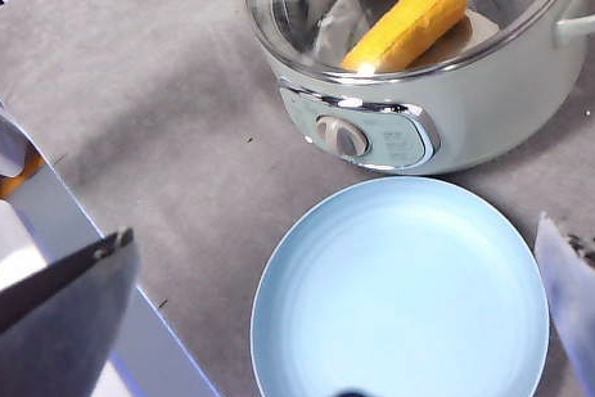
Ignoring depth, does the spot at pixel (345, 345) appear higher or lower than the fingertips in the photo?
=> The spot at pixel (345, 345) is lower in the photo.
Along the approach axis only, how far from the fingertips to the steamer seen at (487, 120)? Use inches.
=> 9.8 in along the approach axis.
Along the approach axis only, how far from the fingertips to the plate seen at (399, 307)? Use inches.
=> 8.5 in along the approach axis.
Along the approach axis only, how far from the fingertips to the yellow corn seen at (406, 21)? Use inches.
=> 13.0 in along the approach axis.
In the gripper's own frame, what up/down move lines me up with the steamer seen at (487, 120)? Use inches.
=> It's 2.4 in down.
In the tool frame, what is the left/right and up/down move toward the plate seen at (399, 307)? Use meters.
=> It's 0.039 m to the right and 0.188 m down.
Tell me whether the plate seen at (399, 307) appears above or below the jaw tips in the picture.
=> In the picture, the plate seen at (399, 307) is below the jaw tips.
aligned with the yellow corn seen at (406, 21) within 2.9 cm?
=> No
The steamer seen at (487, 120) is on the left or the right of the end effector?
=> right
